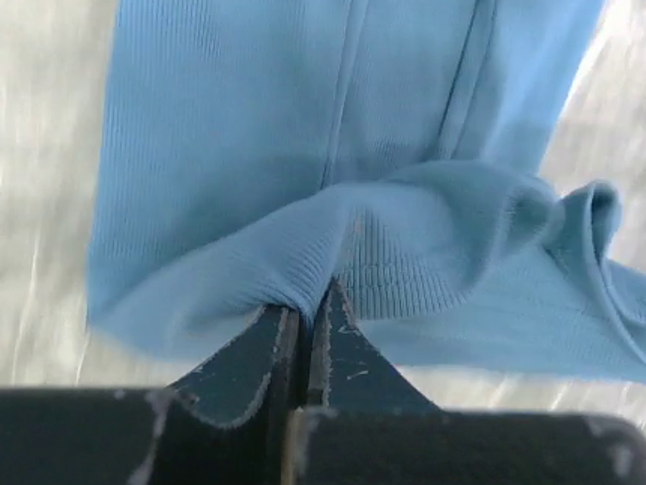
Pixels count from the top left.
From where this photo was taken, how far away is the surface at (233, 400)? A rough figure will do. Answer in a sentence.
In this image, the depth of the surface at (233, 400) is roughly 0.08 m.
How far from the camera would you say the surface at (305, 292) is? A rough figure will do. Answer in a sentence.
Along the camera's viewing axis, the surface at (305, 292) is 0.13 m out.
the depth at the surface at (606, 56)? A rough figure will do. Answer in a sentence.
The surface at (606, 56) appears at a camera distance of 0.28 m.
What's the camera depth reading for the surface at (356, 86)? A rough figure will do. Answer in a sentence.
The surface at (356, 86) has a depth from the camera of 0.24 m.
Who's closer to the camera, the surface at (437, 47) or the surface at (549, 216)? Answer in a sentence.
The nearer to the camera, of the surface at (437, 47) and the surface at (549, 216), is the surface at (549, 216).
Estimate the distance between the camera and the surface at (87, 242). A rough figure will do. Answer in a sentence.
Looking through the camera, the surface at (87, 242) is about 0.22 m away.
